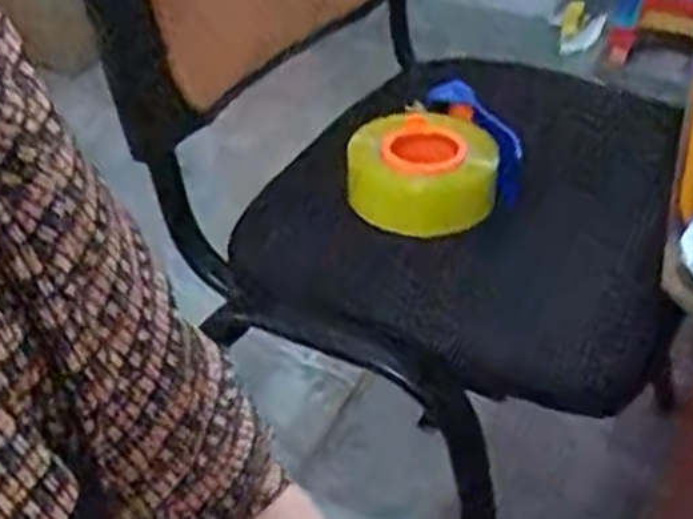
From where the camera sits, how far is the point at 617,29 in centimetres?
213.8

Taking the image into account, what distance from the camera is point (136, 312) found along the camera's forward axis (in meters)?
0.30

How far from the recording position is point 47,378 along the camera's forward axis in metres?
0.26

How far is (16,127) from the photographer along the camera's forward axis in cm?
24.1

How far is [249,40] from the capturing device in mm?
904

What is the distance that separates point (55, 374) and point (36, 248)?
3.7cm

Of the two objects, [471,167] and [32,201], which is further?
[471,167]

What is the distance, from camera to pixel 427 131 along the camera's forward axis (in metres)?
0.89

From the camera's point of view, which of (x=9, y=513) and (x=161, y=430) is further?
(x=161, y=430)

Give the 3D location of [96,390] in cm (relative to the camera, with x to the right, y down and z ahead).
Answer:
(-7.1, 3.7, 27.8)

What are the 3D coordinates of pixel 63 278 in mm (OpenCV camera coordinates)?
(-73, 5, 253)

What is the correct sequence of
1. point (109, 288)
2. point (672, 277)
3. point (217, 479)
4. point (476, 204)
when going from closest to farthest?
point (109, 288), point (217, 479), point (672, 277), point (476, 204)

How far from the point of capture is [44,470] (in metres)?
0.25

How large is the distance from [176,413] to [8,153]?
0.364ft

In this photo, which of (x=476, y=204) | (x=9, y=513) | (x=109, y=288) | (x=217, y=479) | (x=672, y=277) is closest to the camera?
(x=9, y=513)

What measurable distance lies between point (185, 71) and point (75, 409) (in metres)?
0.67

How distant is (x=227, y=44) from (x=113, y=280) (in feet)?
2.11

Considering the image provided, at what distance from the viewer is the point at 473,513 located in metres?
0.77

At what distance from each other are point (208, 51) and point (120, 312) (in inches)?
25.25

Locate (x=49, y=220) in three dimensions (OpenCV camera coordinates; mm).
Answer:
(-75, -10, 249)

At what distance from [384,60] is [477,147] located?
0.14 meters

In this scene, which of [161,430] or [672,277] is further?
[672,277]

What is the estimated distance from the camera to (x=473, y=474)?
77.2cm
